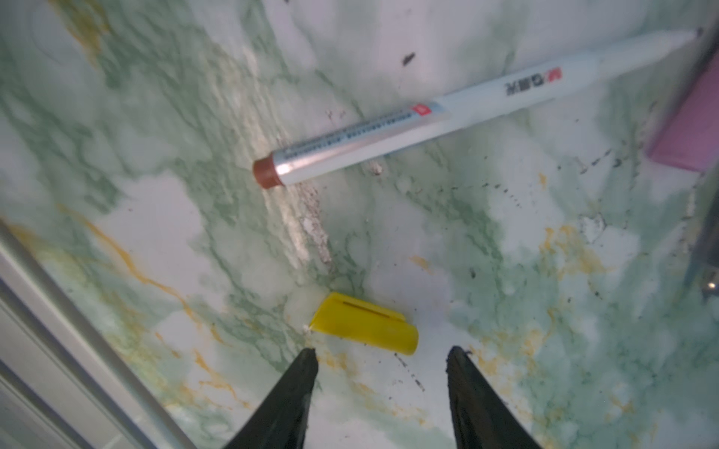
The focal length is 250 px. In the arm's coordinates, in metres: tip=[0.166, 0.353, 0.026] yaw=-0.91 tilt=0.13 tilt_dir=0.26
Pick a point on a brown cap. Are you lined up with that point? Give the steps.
Brown cap: at (263, 165)
Where the gripper would land: (376, 351)
Error right in the picture ≈ -0.033 m
Error up in the picture ≈ 0.069 m
Picture right, in the arm's axes = (cos(yaw), sin(yaw)) = (cos(-0.91), sin(-0.91)) = (0.614, -0.790)
Picture up, in the arm's axes = (-sin(yaw), cos(yaw)) = (0.790, 0.614)
Move = error right · picture right + error up · picture up = -0.033 · (0.614, -0.790) + 0.069 · (0.790, 0.614) = (0.034, 0.068) m
Target = tip + move = (0.166, 0.353) + (0.034, 0.068) = (0.200, 0.421) m
Length of the move = √(0.034² + 0.068²) = 0.076 m
Lined up (within 0.02 m)? 0.076 ≥ 0.02, so no
